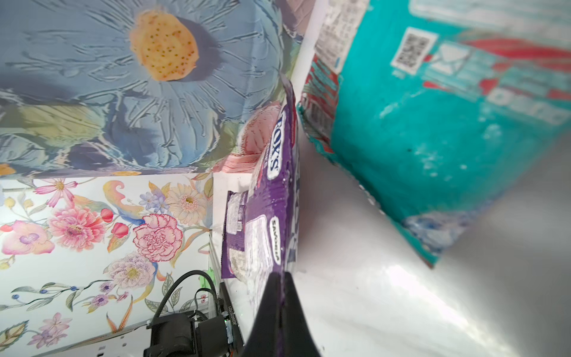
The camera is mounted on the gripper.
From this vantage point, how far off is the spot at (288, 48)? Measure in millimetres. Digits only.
176
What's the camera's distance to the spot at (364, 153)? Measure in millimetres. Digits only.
97
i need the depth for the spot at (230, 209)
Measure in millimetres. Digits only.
318
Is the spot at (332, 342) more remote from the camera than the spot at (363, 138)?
yes
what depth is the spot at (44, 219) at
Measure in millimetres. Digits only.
490
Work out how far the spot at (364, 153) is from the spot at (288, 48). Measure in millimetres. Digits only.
126
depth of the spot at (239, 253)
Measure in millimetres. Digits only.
267
